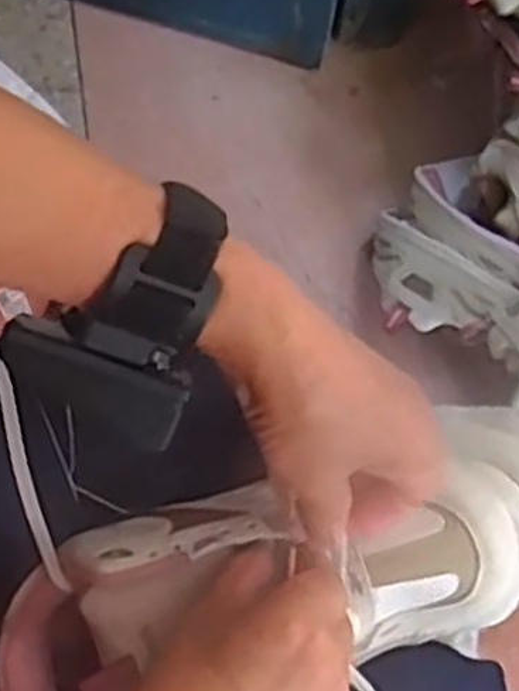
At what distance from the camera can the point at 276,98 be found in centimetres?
105.8

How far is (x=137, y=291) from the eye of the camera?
0.31m

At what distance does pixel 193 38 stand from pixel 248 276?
808 millimetres

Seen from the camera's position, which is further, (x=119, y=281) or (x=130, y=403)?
(x=130, y=403)

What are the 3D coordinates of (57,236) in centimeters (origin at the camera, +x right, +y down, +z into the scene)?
(-6.4, -3.4, 30.3)

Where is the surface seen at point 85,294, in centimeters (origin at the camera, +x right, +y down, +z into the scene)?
(-5.7, -1.7, 31.6)

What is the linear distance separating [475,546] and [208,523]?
0.376 ft

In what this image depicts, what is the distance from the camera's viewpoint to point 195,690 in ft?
1.14

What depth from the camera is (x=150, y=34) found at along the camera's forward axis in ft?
3.49

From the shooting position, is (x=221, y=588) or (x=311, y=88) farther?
(x=311, y=88)

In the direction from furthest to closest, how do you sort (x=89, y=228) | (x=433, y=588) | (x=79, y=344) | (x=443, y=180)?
(x=443, y=180) > (x=433, y=588) > (x=79, y=344) > (x=89, y=228)

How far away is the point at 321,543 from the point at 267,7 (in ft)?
2.35

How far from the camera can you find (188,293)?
314mm

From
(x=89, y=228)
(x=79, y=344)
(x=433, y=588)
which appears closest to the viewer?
(x=89, y=228)

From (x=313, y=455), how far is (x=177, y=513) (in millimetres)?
104

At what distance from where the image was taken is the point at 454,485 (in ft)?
1.48

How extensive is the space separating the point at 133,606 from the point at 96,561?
0.02 meters

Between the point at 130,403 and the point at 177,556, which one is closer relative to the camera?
the point at 130,403

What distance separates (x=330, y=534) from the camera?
16.06 inches

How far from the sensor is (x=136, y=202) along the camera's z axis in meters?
0.31

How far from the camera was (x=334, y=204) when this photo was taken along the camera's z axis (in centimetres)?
102.9

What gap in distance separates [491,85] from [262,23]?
26.0 centimetres

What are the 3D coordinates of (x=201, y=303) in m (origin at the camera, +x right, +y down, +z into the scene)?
(-0.019, -0.014, 0.317)
